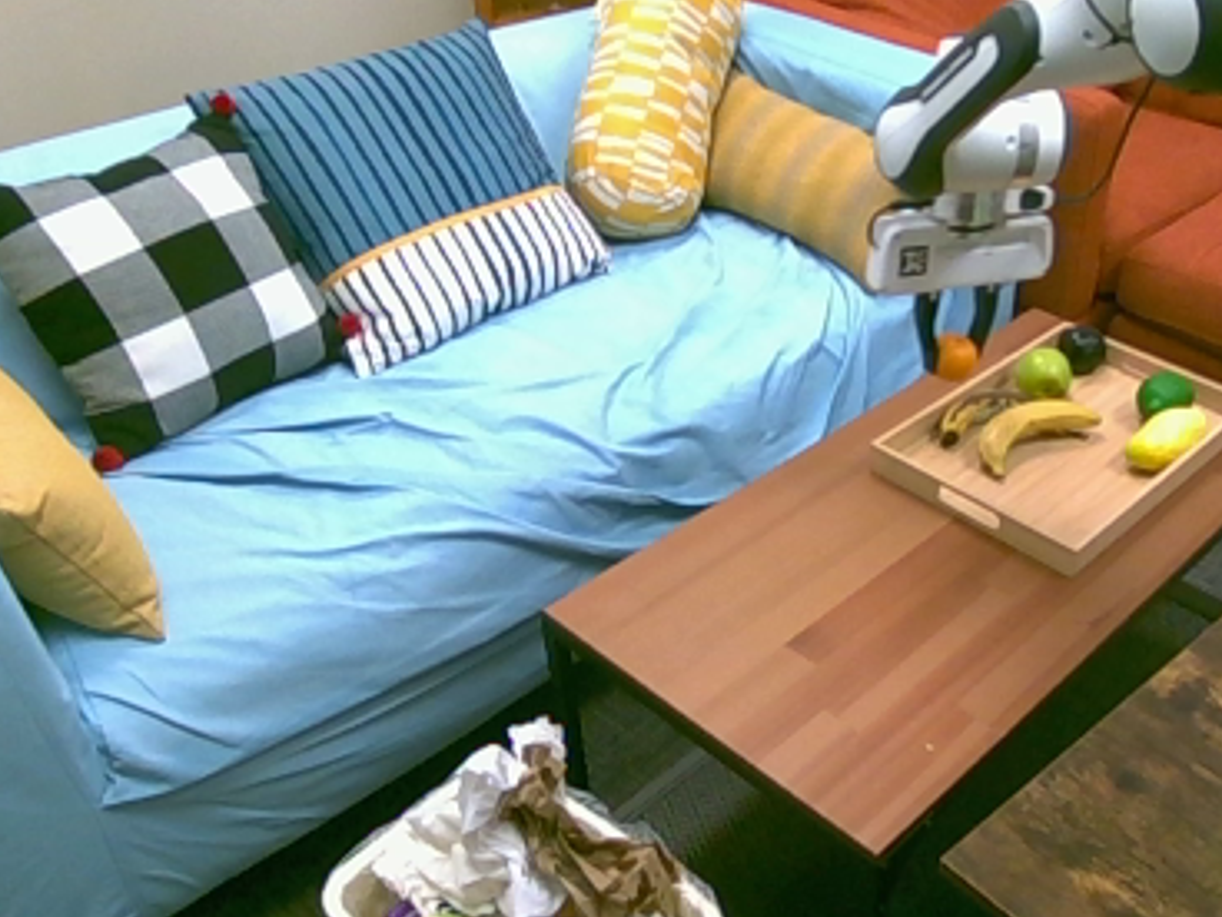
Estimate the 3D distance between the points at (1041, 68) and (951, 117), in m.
0.101
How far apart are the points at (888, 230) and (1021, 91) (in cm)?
28.8
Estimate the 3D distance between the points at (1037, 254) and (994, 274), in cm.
5.1
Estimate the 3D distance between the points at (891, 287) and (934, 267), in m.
0.050
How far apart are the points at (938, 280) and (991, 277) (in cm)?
6.1
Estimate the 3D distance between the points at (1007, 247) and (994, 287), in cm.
4.6
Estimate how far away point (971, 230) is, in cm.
131.4
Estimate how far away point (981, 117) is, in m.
1.077
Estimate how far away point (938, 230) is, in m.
1.314
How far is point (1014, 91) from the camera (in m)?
1.037
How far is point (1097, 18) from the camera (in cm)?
95.8
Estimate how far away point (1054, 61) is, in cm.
100.0
